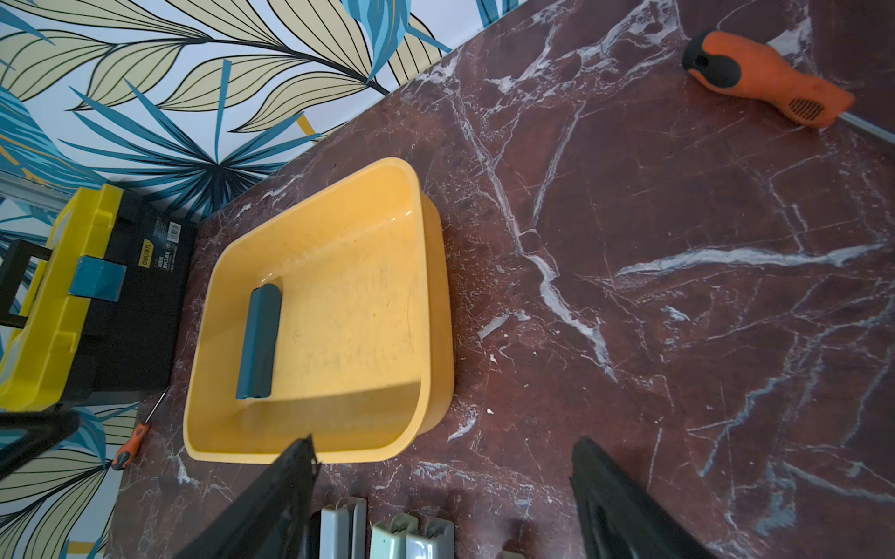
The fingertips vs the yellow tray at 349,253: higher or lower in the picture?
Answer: The fingertips are lower in the picture.
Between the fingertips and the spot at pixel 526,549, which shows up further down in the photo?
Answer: The spot at pixel 526,549 is further down in the photo.
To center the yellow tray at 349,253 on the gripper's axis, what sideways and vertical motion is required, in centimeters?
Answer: Move the gripper 11.9 cm to the left and 6.9 cm down.
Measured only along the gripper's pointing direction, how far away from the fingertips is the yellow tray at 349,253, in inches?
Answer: About 12.2 in along the axis.
